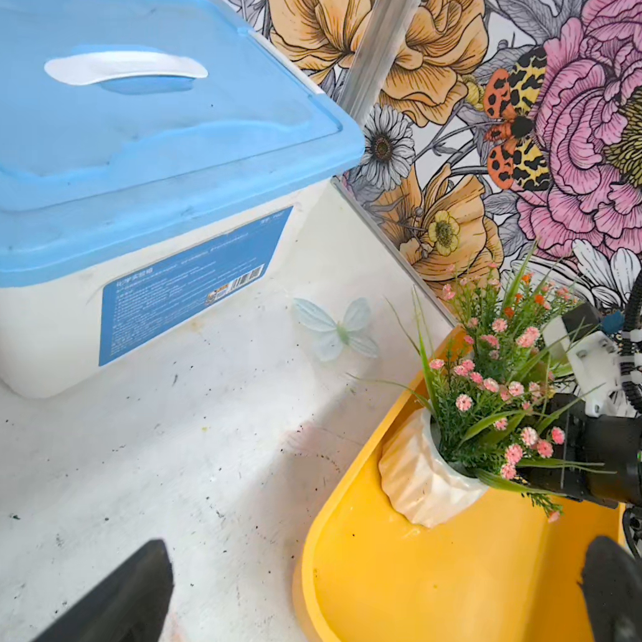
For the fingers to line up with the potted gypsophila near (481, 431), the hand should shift 8 centimeters to the right.
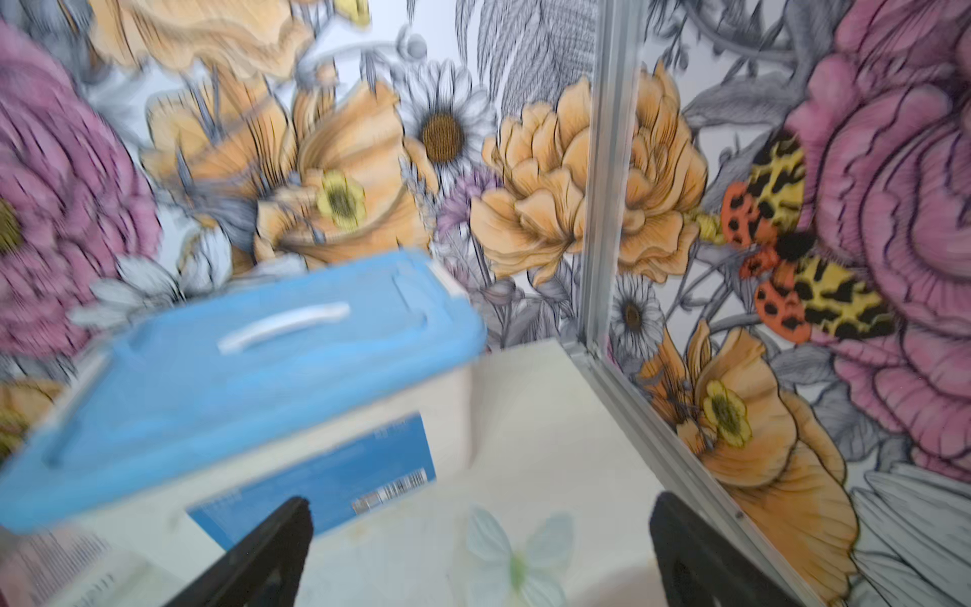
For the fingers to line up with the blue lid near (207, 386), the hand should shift 20 centimeters to the left.
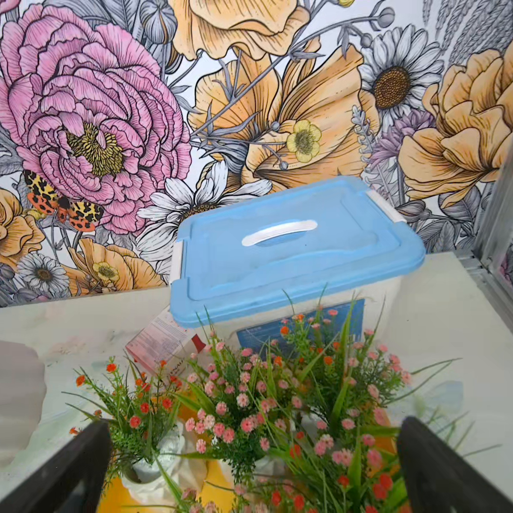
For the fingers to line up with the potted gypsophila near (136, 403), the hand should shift 13 centimeters to the left.
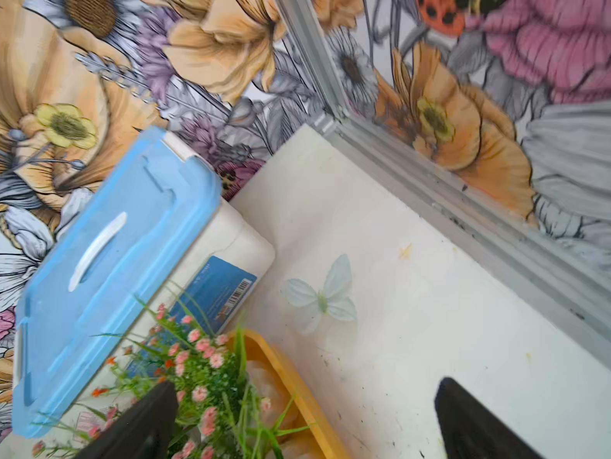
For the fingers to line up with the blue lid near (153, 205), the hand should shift 17 centimeters to the left.
